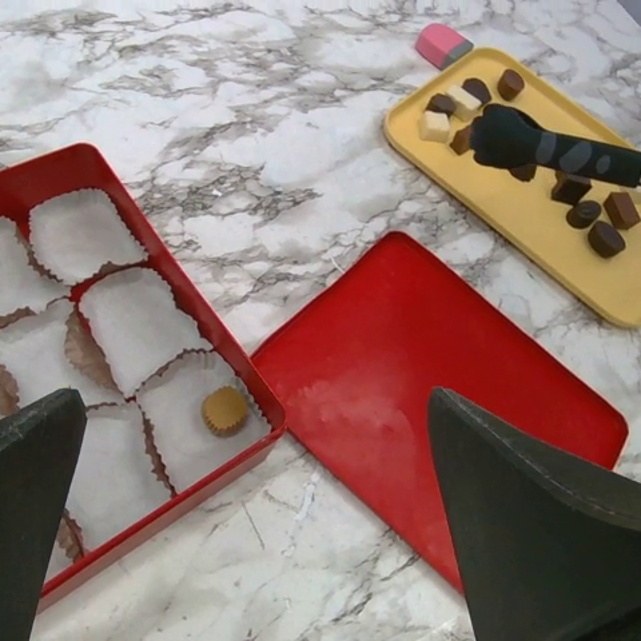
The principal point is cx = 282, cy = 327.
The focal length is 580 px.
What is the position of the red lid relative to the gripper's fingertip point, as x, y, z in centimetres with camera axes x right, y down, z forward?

(10.0, -1.3, 30.6)

